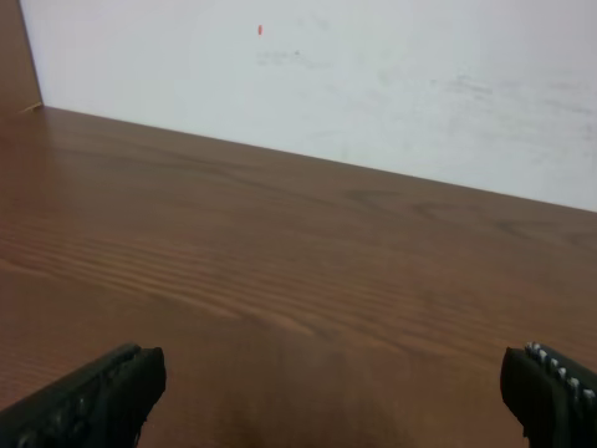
- camera depth of the spot at pixel x=204, y=196: 490 mm.
- the spot at pixel x=336, y=300 observed depth: 356 mm.
- the spot at pixel x=320, y=51 depth estimate: 552 mm.
